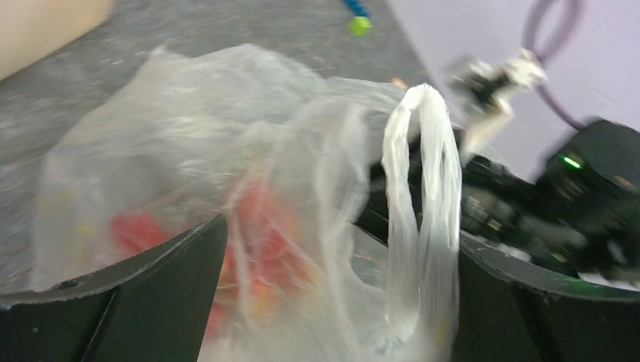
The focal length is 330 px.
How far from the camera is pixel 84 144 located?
0.870 ft

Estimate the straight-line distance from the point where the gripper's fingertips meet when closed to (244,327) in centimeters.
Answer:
17.9

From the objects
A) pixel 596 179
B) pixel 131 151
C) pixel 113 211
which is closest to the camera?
pixel 596 179

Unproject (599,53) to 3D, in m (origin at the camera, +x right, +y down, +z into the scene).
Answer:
(0.505, -0.237, 0.597)

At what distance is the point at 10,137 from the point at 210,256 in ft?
0.745

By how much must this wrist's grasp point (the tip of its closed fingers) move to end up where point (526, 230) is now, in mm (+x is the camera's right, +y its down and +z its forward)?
(154, 18, 96)

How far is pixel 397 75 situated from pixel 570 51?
33.1 cm

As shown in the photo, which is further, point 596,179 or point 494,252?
point 596,179

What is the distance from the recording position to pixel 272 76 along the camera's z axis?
43.3 centimetres

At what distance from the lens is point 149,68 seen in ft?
1.088

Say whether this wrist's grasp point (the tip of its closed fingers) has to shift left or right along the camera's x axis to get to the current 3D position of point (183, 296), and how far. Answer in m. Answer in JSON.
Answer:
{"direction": "left", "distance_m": 0.043}

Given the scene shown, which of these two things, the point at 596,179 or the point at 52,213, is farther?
the point at 52,213

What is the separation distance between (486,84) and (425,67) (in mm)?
608

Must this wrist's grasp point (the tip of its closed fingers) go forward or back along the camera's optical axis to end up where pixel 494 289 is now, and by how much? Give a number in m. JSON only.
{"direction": "back", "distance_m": 0.067}

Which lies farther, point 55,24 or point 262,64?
point 262,64

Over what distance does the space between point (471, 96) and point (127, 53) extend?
12.68 inches

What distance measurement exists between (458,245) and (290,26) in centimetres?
49.2

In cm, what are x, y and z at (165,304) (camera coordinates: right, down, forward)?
(-4.5, 3.4, 9.2)

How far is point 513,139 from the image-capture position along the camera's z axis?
0.723 metres

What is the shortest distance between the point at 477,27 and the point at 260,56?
54.6 centimetres

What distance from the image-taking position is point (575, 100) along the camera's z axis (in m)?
0.635

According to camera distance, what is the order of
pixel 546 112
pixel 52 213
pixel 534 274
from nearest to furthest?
pixel 534 274, pixel 52 213, pixel 546 112

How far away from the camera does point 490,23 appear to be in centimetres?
70.6

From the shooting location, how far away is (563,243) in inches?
9.26

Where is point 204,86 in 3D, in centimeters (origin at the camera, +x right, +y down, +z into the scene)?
(-13.3, -10.6, 35.9)

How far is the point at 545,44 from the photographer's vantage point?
649 mm

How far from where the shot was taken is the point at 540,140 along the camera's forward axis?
0.689 meters
